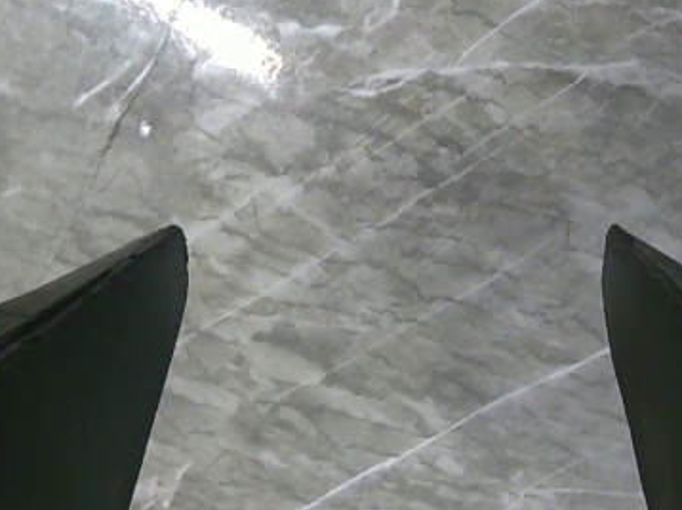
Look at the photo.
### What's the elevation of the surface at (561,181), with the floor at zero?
Relative to the floor, the height of the surface at (561,181) is 0.0 inches.

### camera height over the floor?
The camera is 8.3 inches above the floor.

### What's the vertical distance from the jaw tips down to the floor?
The fingertips are 3.0 inches off the floor.

